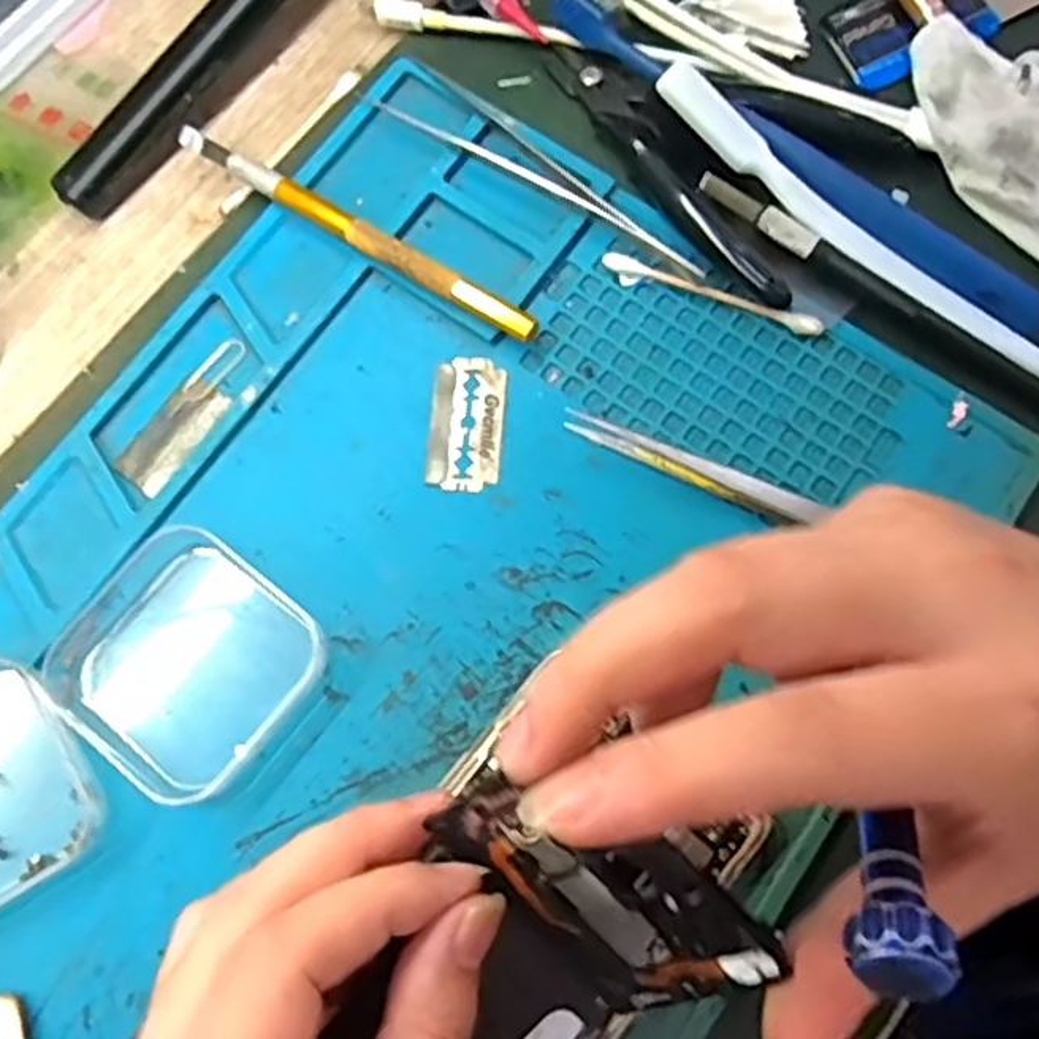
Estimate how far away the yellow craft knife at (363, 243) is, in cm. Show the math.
Edge pixels: (179, 132), (537, 335)
Physical size across the line of sight ≈ 13.2 cm
Size in the image = √((537 - 179)² + (335 - 132)²) = 412 px
Focal length ≈ 920 px
Distance = focal length × physical size / size in the image = 920 × 13.2 / 412 = 29.5 cm
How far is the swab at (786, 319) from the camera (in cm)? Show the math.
Edge pixels: (601, 262), (822, 334)
Physical size across the line of sight ≈ 7.4 cm
Size in the image = √((822 - 601)² + (334 - 262)²) = 232 px
Distance = focal length × physical size / size in the image = 920 × 7.4 / 232 = 29.3 cm
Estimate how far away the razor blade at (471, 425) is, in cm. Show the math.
Edge pixels: (472, 357), (460, 493)
Physical size across the line of sight ≈ 4.2 cm
Size in the image = √((472 - 460)² + (493 - 357)²) = 137 px
Distance = focal length × physical size / size in the image = 920 × 4.2 / 137 = 28.2 cm
